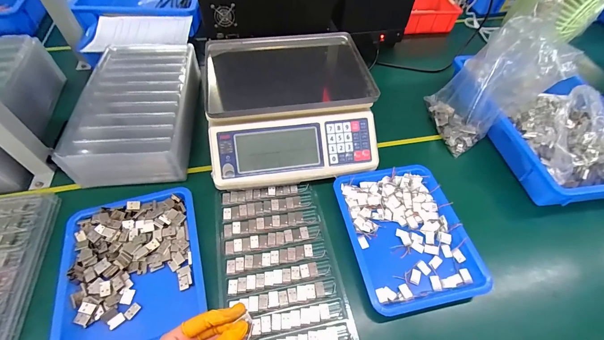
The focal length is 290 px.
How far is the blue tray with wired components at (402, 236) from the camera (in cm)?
44.2
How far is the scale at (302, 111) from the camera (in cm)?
52.5
